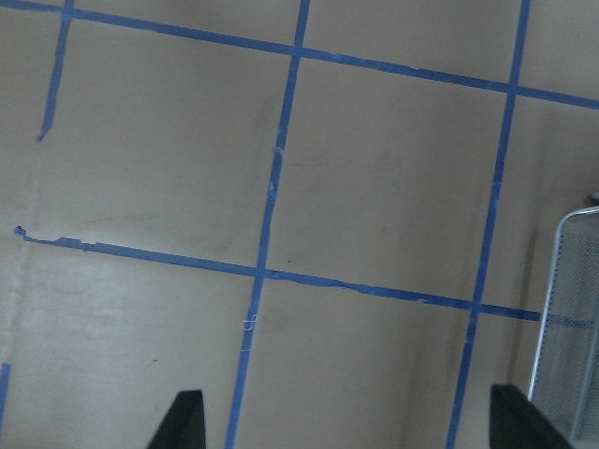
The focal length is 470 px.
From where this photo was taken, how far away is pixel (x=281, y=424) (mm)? 504 mm.
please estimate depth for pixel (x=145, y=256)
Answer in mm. 499 mm.
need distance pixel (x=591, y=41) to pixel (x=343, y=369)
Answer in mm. 449 mm.
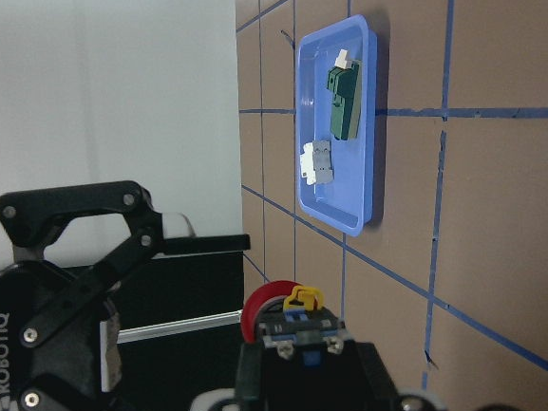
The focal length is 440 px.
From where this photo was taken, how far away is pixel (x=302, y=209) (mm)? 908 mm.
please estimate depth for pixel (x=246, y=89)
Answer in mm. 1291 mm.
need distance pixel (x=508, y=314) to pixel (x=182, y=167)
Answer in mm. 1756 mm.
